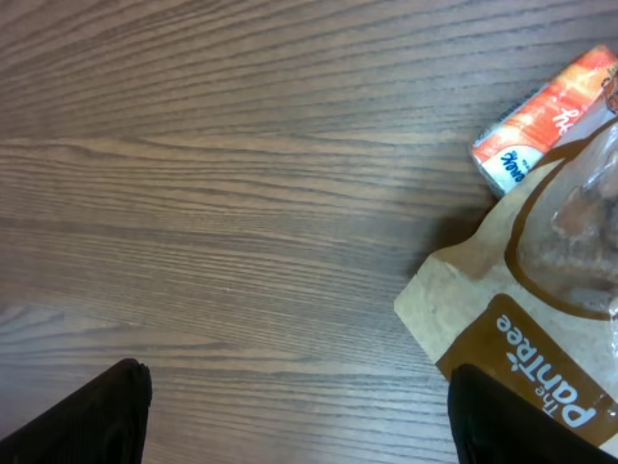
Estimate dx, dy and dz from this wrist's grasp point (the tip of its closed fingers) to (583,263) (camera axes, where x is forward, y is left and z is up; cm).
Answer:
(8.4, -11.9, 2.1)

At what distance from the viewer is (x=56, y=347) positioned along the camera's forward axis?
0.413 m

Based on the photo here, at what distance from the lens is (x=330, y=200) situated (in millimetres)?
281

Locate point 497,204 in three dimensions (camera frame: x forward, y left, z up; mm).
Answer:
(226, -102, 15)

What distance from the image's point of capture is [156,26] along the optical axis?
29.6 cm

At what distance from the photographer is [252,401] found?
0.342m

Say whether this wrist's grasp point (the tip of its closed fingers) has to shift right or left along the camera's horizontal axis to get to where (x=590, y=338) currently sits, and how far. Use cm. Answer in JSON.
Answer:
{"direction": "right", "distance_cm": 11.7}

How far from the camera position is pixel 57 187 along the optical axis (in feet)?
1.193

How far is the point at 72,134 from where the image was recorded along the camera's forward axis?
1.130 ft

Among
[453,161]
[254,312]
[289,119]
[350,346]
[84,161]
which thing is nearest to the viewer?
[453,161]

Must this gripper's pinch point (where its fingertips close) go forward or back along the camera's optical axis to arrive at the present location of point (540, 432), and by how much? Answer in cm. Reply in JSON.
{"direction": "back", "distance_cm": 3.1}

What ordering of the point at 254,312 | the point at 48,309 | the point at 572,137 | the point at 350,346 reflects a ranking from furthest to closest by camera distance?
the point at 48,309
the point at 254,312
the point at 350,346
the point at 572,137

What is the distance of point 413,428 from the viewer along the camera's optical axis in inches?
11.74

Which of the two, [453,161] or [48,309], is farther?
[48,309]

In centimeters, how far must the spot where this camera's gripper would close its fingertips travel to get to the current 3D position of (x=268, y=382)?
25.5

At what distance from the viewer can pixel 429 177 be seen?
0.256 meters

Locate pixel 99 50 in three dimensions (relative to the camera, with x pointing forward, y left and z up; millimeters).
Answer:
(317, 161, 139)

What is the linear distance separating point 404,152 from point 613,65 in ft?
0.358

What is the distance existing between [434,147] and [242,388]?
0.788ft

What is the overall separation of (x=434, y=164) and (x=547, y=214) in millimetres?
75

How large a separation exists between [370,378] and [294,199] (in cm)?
14.0

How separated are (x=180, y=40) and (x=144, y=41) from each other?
0.031 m

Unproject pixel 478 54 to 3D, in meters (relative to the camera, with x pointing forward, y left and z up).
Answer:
(0.232, -0.095, 0.099)

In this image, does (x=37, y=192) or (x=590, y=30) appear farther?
(x=37, y=192)

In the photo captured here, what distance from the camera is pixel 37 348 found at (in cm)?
42.4

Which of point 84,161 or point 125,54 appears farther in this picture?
point 84,161

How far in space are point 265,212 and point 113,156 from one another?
0.139 meters
